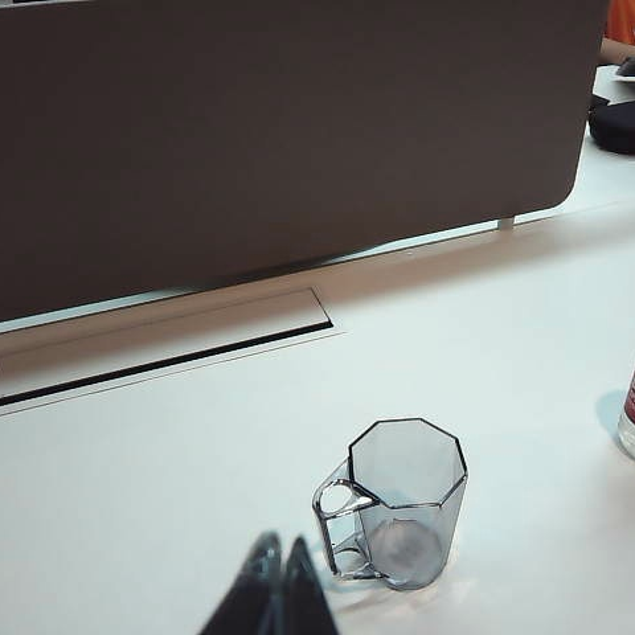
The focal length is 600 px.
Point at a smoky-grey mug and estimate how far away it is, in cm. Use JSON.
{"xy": [405, 508], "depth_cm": 37.0}
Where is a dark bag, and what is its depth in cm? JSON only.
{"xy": [630, 122], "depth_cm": 108.8}
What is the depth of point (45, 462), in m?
0.552
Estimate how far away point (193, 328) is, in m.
0.713
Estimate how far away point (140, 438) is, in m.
0.570
